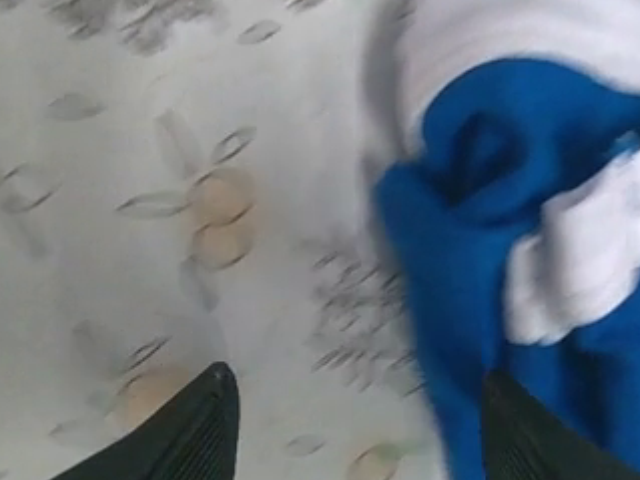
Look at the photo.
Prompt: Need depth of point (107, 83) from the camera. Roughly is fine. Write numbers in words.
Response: one hundred forty-three millimetres

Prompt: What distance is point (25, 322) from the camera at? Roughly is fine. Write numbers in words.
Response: one hundred forty-three millimetres

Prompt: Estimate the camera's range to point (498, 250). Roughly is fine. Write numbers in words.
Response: one hundred forty millimetres

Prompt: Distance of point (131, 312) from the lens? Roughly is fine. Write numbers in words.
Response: one hundred forty-eight millimetres

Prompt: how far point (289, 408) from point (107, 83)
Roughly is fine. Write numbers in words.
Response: sixty-four millimetres

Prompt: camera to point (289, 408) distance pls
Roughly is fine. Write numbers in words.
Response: one hundred fifty-six millimetres

